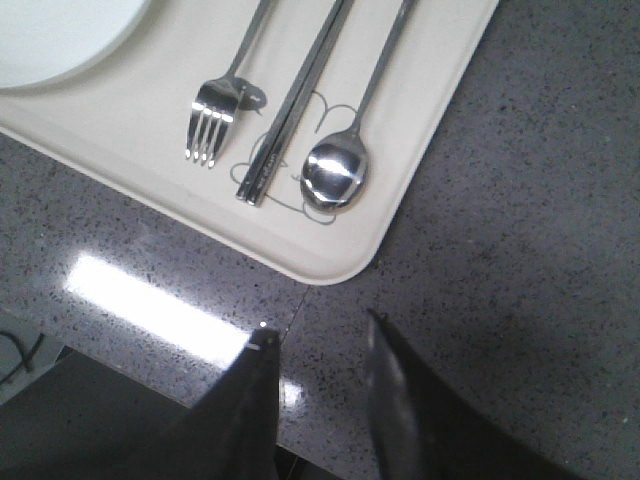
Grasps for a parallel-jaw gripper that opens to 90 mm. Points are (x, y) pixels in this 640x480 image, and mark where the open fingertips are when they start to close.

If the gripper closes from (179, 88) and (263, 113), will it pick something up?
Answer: Yes

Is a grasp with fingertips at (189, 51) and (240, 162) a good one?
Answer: No

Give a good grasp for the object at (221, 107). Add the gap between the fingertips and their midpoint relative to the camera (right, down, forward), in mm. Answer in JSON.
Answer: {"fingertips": [[182, 93], [257, 111]], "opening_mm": 46, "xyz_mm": [-57, -75, 292]}

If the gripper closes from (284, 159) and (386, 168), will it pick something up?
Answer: Yes

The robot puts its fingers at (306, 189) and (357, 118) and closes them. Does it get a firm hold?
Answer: No

